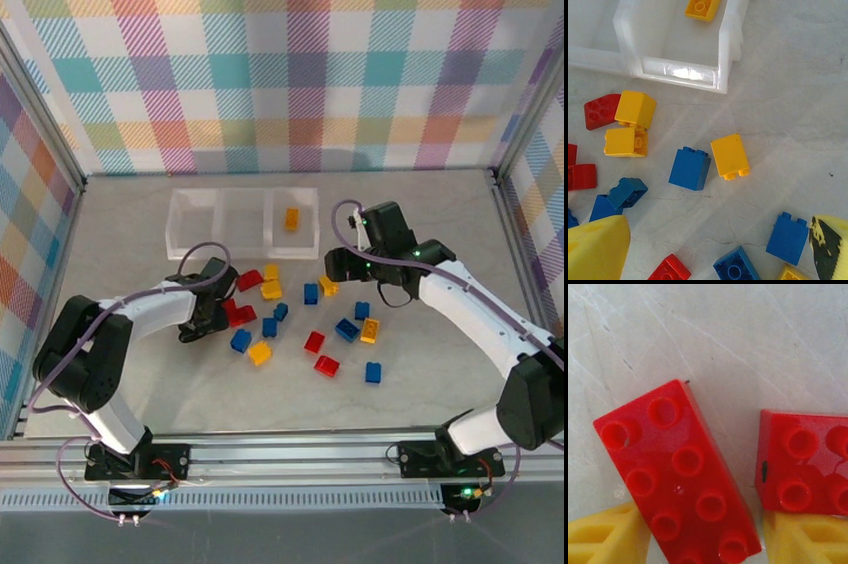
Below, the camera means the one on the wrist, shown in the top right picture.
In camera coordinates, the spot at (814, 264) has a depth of 8.9 inches.
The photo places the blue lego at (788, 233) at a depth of 8.8 inches.
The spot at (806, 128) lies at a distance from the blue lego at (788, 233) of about 4.5 inches.
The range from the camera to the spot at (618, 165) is 12.0 inches.
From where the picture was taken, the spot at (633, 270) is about 10.7 inches away.
